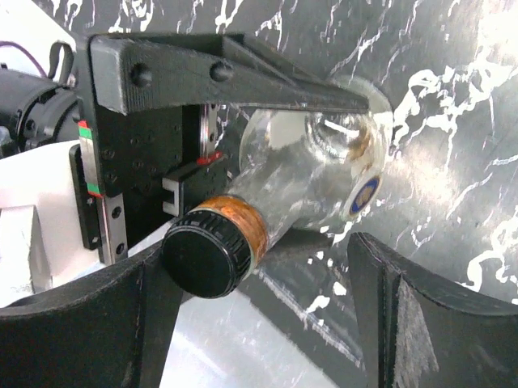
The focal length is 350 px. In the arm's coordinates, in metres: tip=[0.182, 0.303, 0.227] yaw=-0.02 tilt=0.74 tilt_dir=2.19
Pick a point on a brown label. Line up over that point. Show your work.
Brown label: at (229, 206)
Where the gripper would land: (385, 155)
Gap right in the image ~ -0.006 m
Gap up in the image ~ 0.019 m (measured parallel to the ground, though from here the point appears below the landing spot)
Image right, in the arm's axes = (cos(yaw), sin(yaw)) = (cos(-0.02), sin(-0.02)) = (1.000, -0.020)
Image up, in the arm's axes = (-sin(yaw), cos(yaw)) = (0.020, 1.000)
Move = gap right * image right + gap up * image up = -0.006 * (1.000, -0.020) + 0.019 * (0.020, 1.000) = (-0.006, 0.019) m
New position = tip + move = (0.182, 0.303) + (-0.006, 0.019) = (0.176, 0.322) m
Distance to move = sqrt((-0.006)**2 + 0.019**2) = 0.01992 m
Lined up before the move (within 0.02 m)? 0.01992 < 0.02, so yes
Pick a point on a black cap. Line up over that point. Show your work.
Black cap: at (205, 246)
Where the gripper would land: (385, 155)
Gap right in the image ~ -0.004 m
Gap up in the image ~ 0.010 m (measured parallel to the ground, though from here the point appears below the landing spot)
Image right, in the arm's axes = (cos(yaw), sin(yaw)) = (cos(-0.02), sin(-0.02)) = (1.000, -0.020)
Image up, in the arm's axes = (-sin(yaw), cos(yaw)) = (0.020, 1.000)
Move = gap right * image right + gap up * image up = -0.004 * (1.000, -0.020) + 0.010 * (0.020, 1.000) = (-0.004, 0.010) m
New position = tip + move = (0.182, 0.303) + (-0.004, 0.010) = (0.178, 0.313) m
Distance to move = sqrt((-0.004)**2 + 0.010**2) = 0.011 m
Lined up before the move (within 0.02 m)? 0.011 < 0.02, so yes
